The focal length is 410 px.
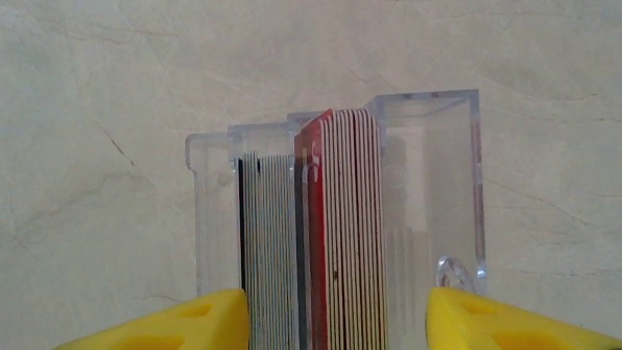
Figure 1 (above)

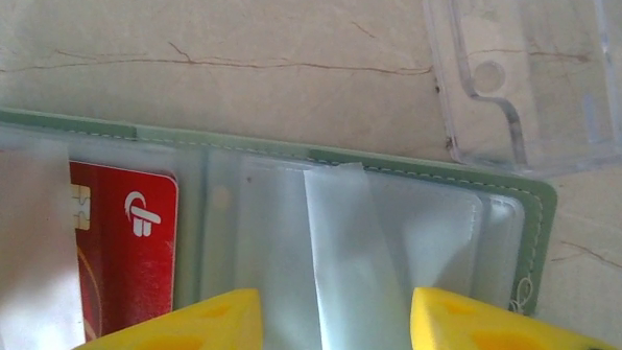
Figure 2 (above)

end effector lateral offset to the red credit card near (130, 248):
left: 5 cm
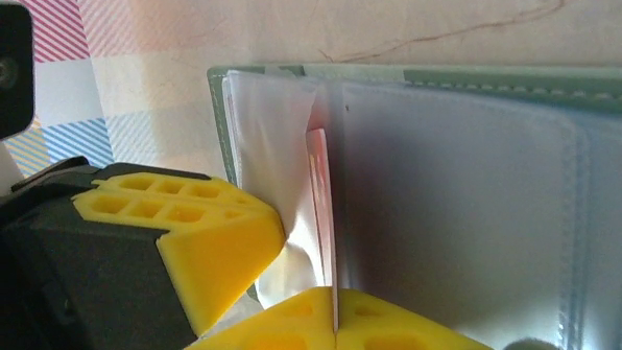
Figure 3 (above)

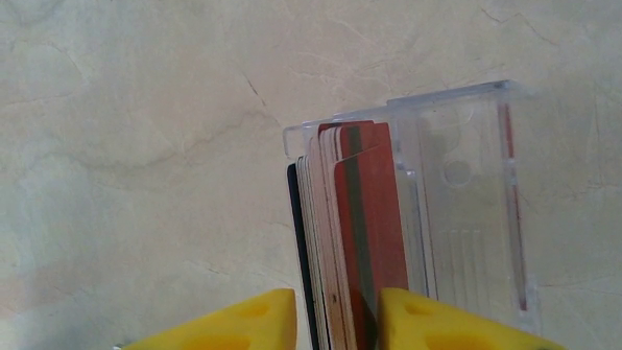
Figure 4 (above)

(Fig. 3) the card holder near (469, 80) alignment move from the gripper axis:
right: 3 cm / up: 5 cm
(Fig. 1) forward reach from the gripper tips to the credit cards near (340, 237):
1 cm
